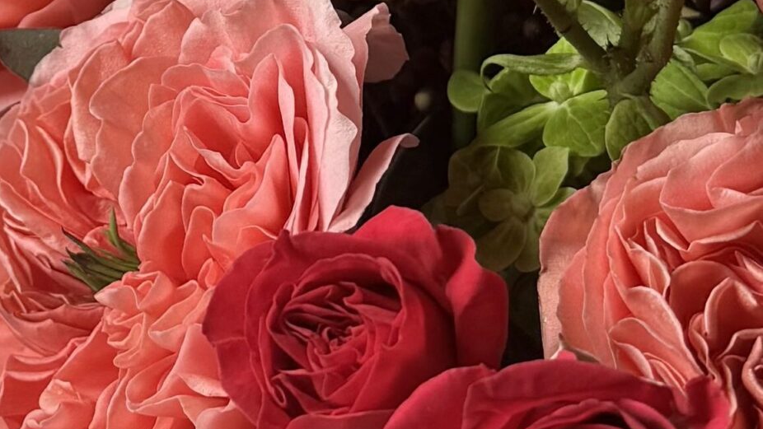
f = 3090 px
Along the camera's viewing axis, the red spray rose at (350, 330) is 43 cm out.
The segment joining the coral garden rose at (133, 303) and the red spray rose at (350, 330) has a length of 5 cm.
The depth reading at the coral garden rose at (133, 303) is 47 cm.
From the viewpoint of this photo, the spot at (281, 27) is 46 cm away.
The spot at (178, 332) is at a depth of 46 cm.
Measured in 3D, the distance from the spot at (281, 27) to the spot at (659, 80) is 6 cm.
